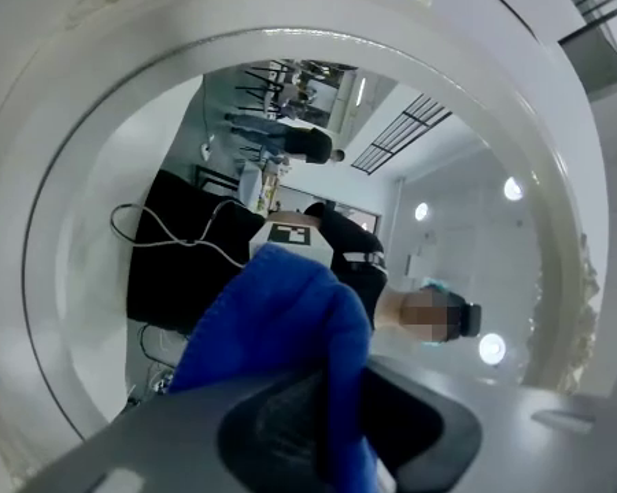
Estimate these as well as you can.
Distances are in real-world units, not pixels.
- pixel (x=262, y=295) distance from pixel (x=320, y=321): 3.1 centimeters.
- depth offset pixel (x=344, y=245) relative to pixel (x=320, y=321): 42.1 centimeters.
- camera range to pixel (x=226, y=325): 9.7 centimeters.
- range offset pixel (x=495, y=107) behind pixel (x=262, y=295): 3.9 centimeters.
